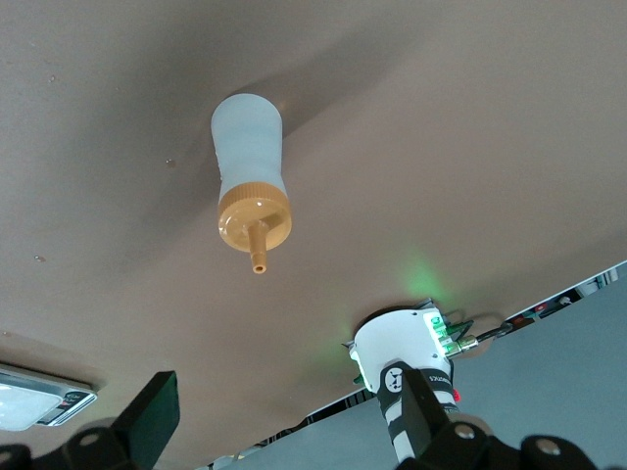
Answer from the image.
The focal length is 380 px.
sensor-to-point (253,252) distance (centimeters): 26.3
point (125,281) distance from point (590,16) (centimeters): 61.1
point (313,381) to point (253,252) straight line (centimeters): 62.4
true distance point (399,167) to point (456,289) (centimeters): 30.2
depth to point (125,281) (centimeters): 51.1
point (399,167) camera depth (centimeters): 45.6
